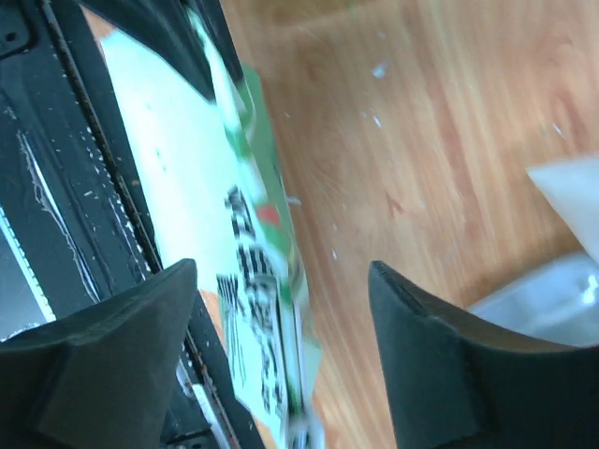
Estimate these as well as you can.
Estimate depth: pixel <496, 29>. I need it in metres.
0.296 m
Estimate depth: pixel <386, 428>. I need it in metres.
0.370 m
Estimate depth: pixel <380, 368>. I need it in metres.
0.358 m
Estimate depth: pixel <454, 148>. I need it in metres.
0.315 m
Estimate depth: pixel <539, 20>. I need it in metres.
0.292 m
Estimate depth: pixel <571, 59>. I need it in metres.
0.296 m
